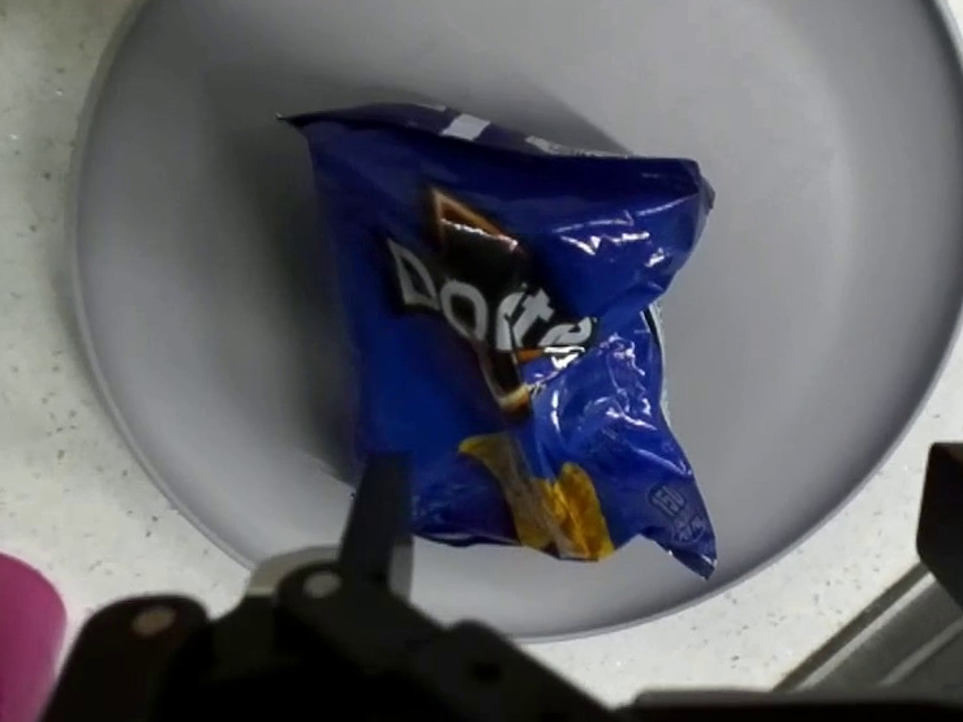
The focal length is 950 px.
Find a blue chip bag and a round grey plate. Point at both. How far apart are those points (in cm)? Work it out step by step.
Blue chip bag: pixel (511, 237), depth ≈ 22.1 cm
Round grey plate: pixel (725, 42), depth ≈ 26.4 cm
Offset across the image ≈ 8.5 cm
Depth offset = 26.4 - 22.1 = 4.3 cm
Total distance = √(offset across the image² + depth offset²) = √(8.5² + 4.3²) = 9.5 cm
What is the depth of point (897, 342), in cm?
30.5
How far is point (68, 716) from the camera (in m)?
0.09
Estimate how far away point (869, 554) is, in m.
0.36
